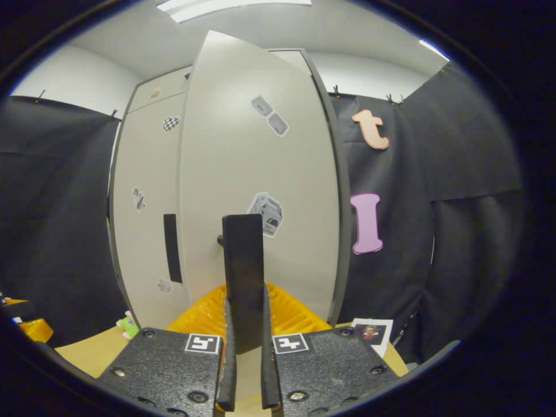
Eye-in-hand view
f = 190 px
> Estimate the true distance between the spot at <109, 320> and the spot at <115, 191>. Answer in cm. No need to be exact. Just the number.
116
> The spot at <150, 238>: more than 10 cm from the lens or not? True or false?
true
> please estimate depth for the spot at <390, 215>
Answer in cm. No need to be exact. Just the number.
80
